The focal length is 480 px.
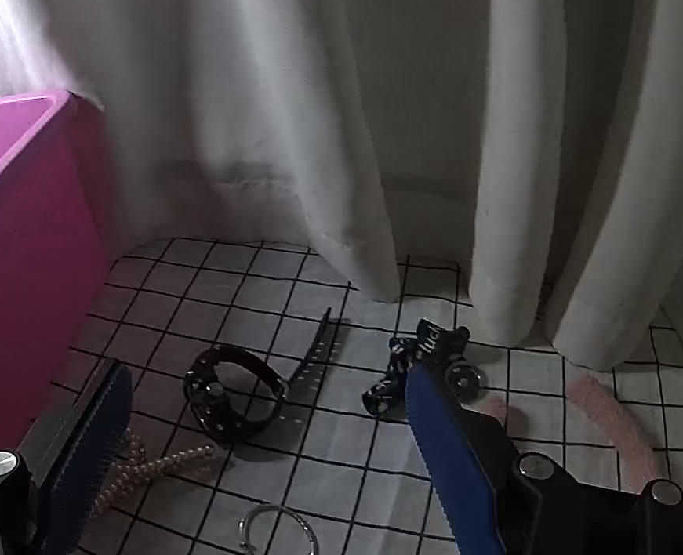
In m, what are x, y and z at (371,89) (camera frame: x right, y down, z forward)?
(0.024, -0.132, 0.326)

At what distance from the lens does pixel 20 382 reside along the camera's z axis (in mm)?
311

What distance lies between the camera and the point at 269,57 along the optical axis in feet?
0.901

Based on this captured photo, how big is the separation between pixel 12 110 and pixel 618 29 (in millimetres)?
483

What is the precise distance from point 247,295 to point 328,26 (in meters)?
0.248

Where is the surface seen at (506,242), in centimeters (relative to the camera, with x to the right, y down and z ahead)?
(10.7, -2.1, 29.7)

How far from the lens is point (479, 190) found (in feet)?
1.023

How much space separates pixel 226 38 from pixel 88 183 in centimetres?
17.4

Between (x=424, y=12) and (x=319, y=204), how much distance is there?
0.502 feet

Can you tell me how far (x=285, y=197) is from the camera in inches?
16.68

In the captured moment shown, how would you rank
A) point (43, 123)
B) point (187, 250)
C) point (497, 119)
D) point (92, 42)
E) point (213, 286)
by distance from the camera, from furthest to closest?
point (187, 250) > point (213, 286) > point (92, 42) > point (43, 123) > point (497, 119)

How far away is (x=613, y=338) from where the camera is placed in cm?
31.6

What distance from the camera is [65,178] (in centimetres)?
33.7

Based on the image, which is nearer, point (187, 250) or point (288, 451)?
point (288, 451)

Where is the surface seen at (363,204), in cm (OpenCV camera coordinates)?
(1.5, -4.9, 32.8)

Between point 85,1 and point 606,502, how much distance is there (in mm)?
408

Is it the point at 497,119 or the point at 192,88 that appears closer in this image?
the point at 497,119

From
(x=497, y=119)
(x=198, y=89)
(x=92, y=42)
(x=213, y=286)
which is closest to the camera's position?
(x=497, y=119)

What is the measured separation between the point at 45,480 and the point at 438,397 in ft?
0.264

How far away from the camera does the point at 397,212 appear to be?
16.26 inches

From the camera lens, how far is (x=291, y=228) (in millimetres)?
448

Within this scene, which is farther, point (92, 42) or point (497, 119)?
point (92, 42)

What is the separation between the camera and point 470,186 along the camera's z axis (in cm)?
36.0
